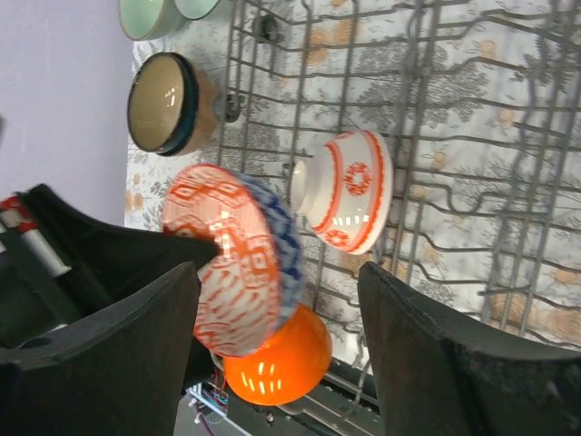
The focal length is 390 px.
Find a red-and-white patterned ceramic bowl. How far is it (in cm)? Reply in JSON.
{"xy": [341, 188], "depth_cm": 31.4}
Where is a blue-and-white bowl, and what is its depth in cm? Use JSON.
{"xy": [274, 209], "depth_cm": 20.0}
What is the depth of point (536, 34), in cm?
30.1
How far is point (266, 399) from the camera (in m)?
0.366
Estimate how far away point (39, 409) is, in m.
0.054
